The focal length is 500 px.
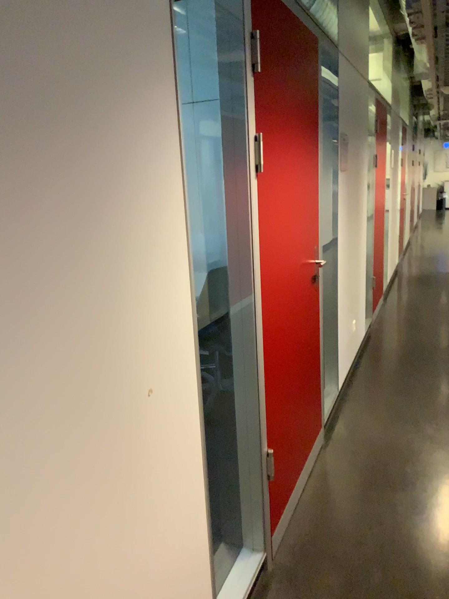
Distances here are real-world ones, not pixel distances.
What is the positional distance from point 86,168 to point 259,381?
1.16 metres

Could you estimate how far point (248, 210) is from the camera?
5.42 feet

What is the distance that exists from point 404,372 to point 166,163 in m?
3.09

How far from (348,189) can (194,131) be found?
1.95 meters

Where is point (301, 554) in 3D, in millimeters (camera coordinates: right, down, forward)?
(312, 1044, 1980)

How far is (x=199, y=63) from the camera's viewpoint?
1573mm

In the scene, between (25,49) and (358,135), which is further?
(358,135)

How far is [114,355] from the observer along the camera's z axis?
95 cm

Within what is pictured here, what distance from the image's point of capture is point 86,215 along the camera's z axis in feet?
2.80

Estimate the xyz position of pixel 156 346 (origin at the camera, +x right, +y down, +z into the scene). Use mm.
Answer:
(-148, 118, 1100)

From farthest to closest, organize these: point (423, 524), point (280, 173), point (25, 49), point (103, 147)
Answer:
point (423, 524)
point (280, 173)
point (103, 147)
point (25, 49)

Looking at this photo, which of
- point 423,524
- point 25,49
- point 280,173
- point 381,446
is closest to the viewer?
point 25,49

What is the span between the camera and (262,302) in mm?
1781

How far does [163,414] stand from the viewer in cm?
114

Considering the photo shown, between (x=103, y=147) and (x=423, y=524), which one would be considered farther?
(x=423, y=524)

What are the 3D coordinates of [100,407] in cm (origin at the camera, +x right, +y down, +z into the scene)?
(-23, 21, 92)

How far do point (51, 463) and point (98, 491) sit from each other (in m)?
0.16

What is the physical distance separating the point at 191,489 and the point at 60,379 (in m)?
0.65

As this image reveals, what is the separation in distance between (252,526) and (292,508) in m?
0.38

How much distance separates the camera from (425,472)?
8.05ft

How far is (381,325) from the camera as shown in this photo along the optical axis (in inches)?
190

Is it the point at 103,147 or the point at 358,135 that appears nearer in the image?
the point at 103,147

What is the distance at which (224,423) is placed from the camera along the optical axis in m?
1.88
